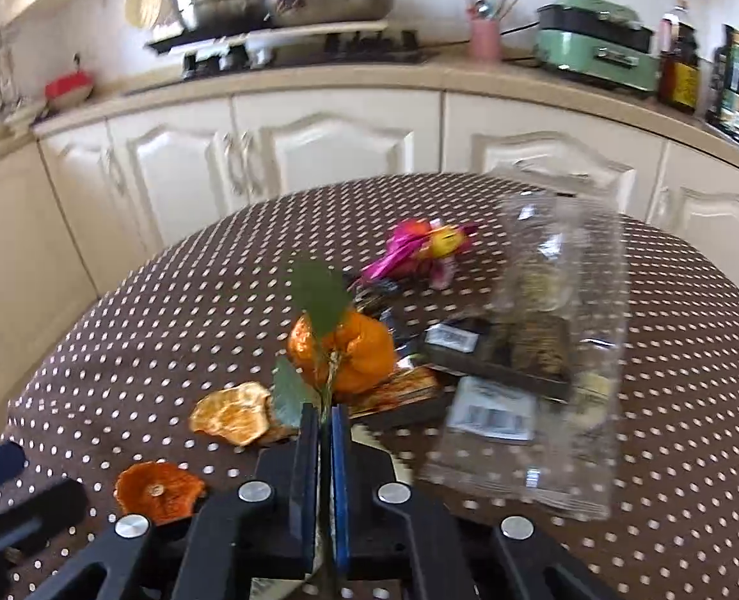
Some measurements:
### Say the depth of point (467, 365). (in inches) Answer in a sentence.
The depth is 6.9 inches.

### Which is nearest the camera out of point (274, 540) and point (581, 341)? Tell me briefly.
Closer: point (274, 540)

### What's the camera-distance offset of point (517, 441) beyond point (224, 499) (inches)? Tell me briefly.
Roughly 3.1 inches farther from the camera.

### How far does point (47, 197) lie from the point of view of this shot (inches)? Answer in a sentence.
It's 37.8 inches away.

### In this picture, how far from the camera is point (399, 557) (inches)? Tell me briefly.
Approximately 2.4 inches.

